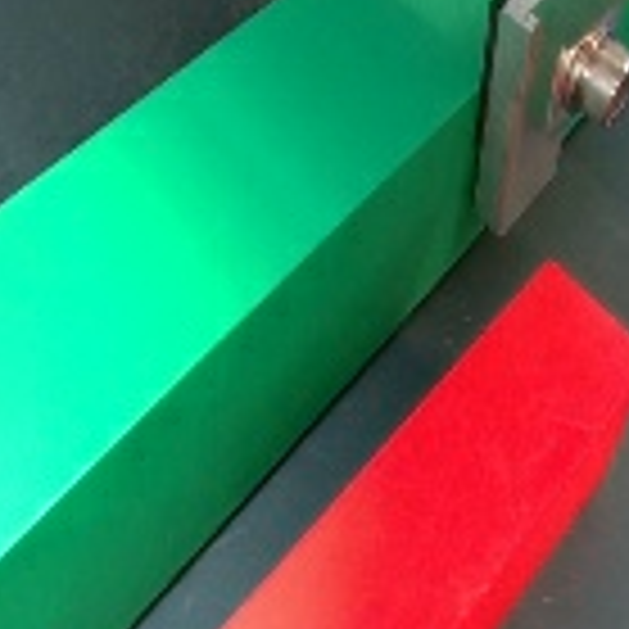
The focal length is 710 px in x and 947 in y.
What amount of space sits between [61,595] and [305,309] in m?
0.050

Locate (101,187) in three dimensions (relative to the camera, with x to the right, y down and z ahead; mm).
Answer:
(-36, -16, 125)

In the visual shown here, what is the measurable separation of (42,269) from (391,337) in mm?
65

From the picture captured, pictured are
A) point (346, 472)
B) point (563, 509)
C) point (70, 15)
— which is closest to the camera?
point (563, 509)

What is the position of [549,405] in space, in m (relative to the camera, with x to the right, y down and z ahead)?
(0.034, 0.010, 0.101)

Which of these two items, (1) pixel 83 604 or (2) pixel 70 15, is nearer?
(1) pixel 83 604

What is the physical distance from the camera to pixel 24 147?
0.152 metres

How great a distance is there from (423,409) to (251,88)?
0.195 ft

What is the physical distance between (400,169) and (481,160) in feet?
0.081

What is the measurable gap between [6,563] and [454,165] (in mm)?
92

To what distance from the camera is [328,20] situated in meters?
0.140

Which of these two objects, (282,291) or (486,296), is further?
(486,296)

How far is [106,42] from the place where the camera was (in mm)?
157

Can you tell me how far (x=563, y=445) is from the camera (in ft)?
0.321

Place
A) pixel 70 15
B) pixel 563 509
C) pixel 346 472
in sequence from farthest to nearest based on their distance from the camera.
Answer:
pixel 70 15 > pixel 346 472 > pixel 563 509

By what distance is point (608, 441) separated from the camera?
0.356ft

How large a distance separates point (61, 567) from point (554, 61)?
102 millimetres

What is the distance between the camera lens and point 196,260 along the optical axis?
0.385ft

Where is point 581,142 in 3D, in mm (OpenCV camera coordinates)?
(64, -31, 163)

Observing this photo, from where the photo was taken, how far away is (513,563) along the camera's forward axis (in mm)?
96

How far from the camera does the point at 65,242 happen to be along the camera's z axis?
12.0 cm

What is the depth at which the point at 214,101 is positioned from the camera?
13.2cm
